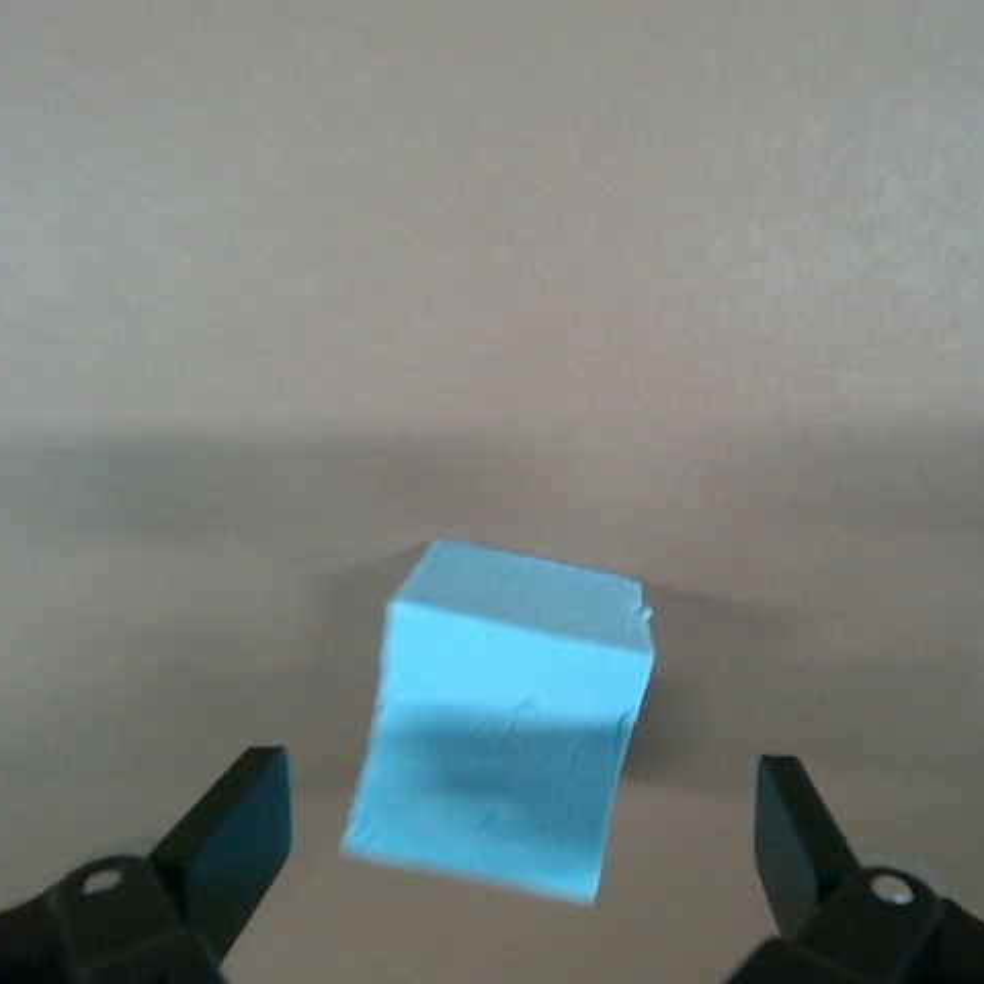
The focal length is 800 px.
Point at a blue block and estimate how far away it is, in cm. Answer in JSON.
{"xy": [509, 749], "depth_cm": 17.3}
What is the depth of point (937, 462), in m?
0.213
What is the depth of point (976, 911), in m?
0.237
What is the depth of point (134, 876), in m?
0.108
